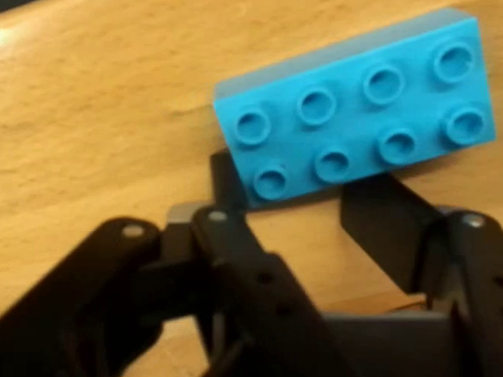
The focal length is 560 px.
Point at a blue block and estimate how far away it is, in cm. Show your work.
Pixel: (373, 104)
Edge pixels: (228, 147), (485, 69)
Span in pixels = sqrt((485 - 228)**2 + (147 - 69)**2) = 269 px
Real span ~ 6.4 cm
Distance from the camera = focal length * real span / span in pixels = 560 * 6.4 / 269 = 13.3 cm
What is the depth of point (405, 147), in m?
0.142
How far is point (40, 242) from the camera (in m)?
0.180
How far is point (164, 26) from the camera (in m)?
0.151
